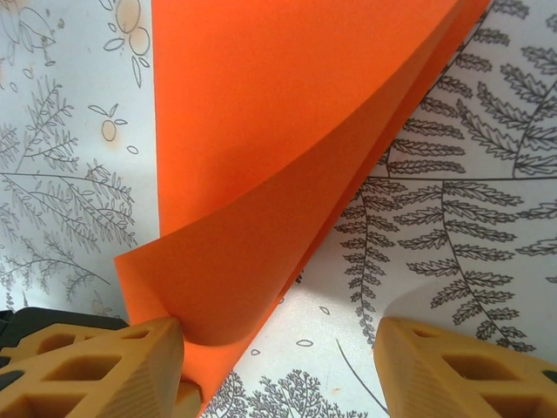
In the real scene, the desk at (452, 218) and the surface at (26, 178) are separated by 19 cm, point to point.
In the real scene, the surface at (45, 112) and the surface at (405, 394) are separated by 17 cm, point to point.
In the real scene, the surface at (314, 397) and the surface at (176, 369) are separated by 5 cm, point to point.
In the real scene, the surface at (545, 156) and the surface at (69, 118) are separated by 16 cm, point to point.
